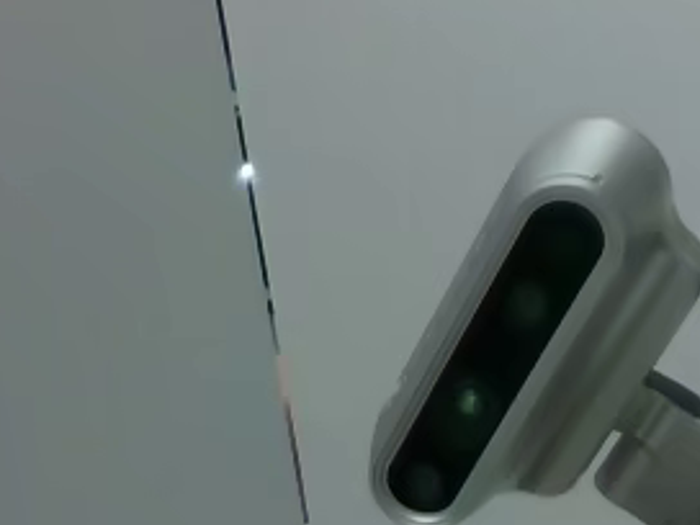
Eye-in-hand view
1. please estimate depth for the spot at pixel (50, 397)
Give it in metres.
0.735
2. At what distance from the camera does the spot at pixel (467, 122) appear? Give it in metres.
0.936
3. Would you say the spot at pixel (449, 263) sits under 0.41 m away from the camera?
No
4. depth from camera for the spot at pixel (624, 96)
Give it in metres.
0.904
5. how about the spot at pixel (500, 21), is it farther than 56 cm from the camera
Yes
